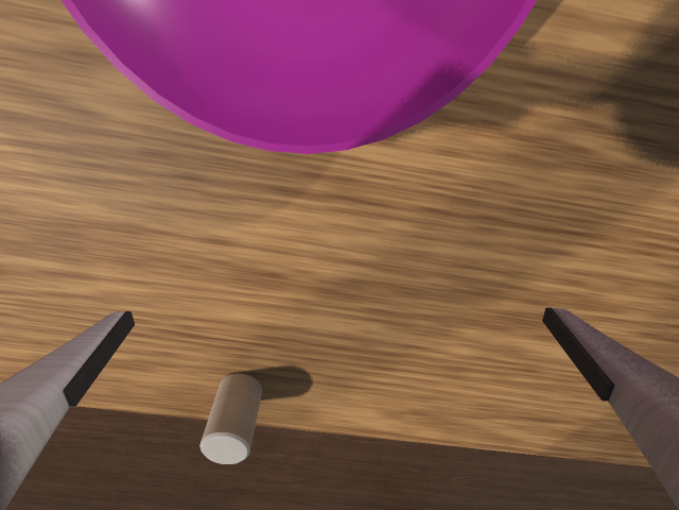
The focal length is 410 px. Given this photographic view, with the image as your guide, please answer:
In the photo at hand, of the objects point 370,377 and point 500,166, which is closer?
point 500,166

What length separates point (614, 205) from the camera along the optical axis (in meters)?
0.201

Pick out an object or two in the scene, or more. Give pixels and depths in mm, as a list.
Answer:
- cylinder [232,420]: 225 mm

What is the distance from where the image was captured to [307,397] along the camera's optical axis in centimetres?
26.8

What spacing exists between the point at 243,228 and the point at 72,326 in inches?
4.90

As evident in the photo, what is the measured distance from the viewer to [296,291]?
226 millimetres

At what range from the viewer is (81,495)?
1915mm

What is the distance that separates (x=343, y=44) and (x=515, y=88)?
0.251ft

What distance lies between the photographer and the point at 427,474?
1844 millimetres

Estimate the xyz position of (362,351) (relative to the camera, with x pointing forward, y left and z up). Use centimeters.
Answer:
(24.8, -1.4, -5.9)

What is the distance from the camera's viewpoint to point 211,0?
0.504 ft

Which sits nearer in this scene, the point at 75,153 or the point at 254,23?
the point at 254,23

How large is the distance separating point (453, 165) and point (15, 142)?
0.202m

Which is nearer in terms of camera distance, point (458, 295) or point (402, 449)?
point (458, 295)

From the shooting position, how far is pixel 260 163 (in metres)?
0.190

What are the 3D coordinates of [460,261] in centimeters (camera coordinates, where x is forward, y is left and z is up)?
(21.7, -6.5, -0.4)

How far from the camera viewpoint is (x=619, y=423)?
11.08 inches

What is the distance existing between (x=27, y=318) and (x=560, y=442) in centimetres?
35.8
